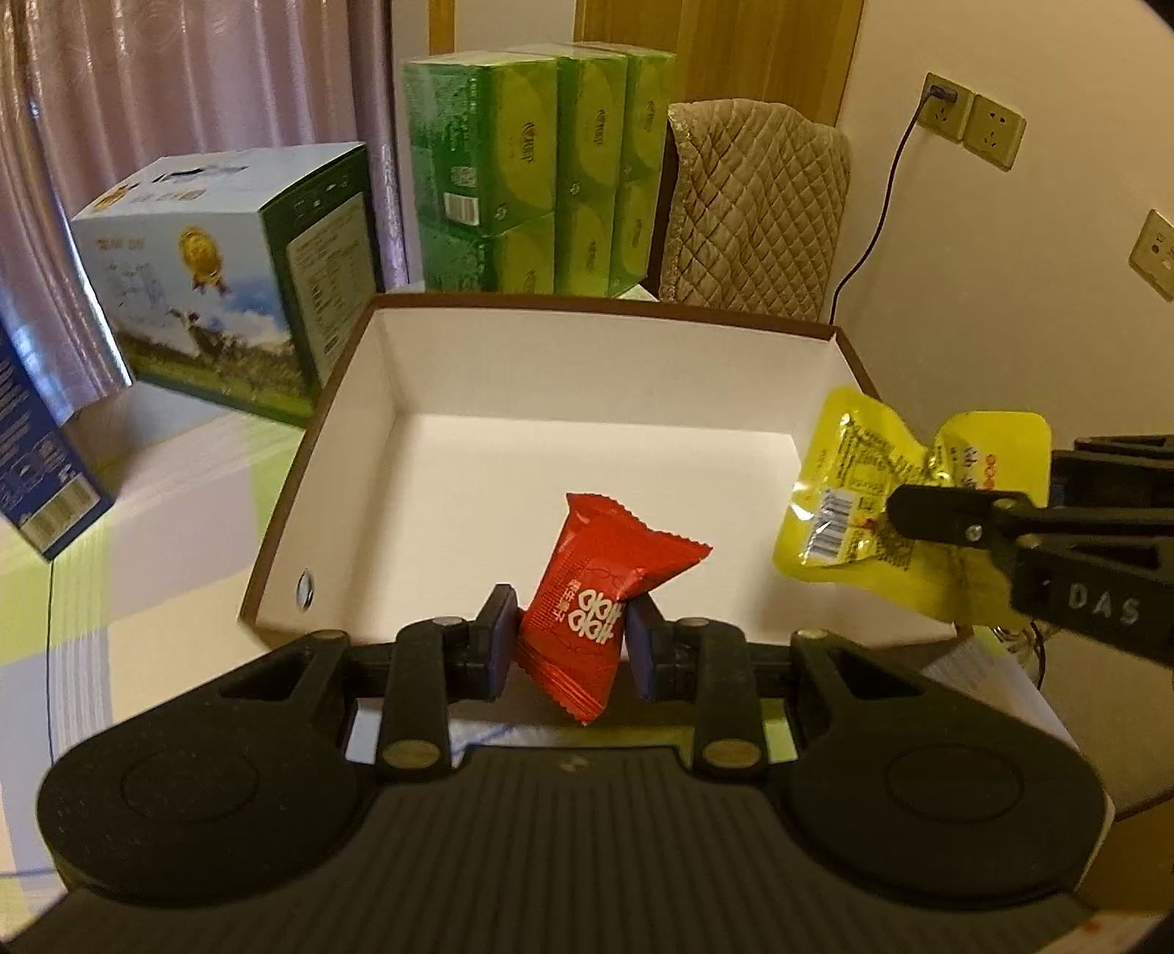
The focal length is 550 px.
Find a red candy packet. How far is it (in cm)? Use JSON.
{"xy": [587, 609], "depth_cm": 14.1}
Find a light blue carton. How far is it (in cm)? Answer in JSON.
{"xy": [219, 279], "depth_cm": 31.1}
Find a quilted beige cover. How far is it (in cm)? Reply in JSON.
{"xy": [756, 213], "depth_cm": 67.1}
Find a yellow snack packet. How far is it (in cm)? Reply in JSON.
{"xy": [851, 492], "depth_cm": 19.3}
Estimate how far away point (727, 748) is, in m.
0.06
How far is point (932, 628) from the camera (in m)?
0.23
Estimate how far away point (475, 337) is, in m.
0.38
